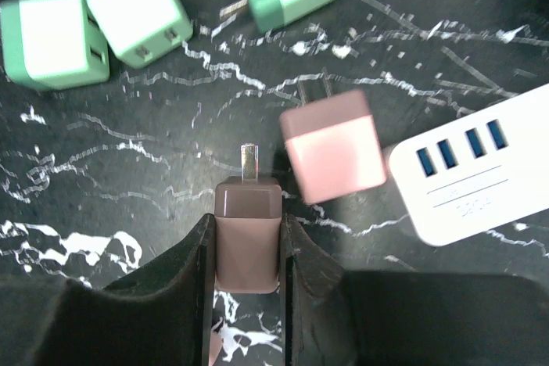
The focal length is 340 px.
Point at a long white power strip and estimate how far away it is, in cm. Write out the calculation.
Position in the image: (505, 163)
Opposite edges: (489, 107), (531, 214)
Size in pixels = sqrt((531 - 489)^2 + (214 - 107)^2) = 115 px
Actual size: about 4.8 cm
Depth = focal length * actual size / size in pixels = 340 * 4.8 / 115 = 14.2 cm
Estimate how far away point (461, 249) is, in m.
0.173
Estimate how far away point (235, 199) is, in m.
0.131
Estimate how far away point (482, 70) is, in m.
0.171
